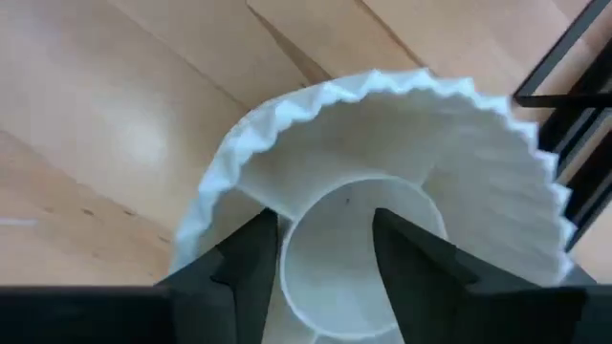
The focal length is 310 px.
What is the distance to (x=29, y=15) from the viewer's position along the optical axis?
0.16 meters

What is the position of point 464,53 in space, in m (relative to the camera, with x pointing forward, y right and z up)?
(0.207, 0.107, 0.079)

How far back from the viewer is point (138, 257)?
192 mm

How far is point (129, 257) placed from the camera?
0.627ft

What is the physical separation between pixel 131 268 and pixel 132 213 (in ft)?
0.12

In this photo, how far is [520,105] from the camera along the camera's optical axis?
0.23 metres

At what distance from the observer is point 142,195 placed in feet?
0.61

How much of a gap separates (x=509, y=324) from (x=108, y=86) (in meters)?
0.20

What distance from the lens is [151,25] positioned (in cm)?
16.7

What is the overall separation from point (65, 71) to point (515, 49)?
28.1cm

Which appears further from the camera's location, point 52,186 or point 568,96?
point 568,96

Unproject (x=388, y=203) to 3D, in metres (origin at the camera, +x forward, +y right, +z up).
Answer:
(0.134, 0.036, -0.014)

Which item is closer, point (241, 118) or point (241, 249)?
point (241, 249)

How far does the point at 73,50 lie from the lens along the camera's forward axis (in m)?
0.16

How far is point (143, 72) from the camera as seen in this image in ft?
0.56

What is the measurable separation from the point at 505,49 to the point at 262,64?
0.550ft

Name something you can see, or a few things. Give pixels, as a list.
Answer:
- white ribbed vase (402,172)

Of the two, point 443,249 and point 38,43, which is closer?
point 443,249
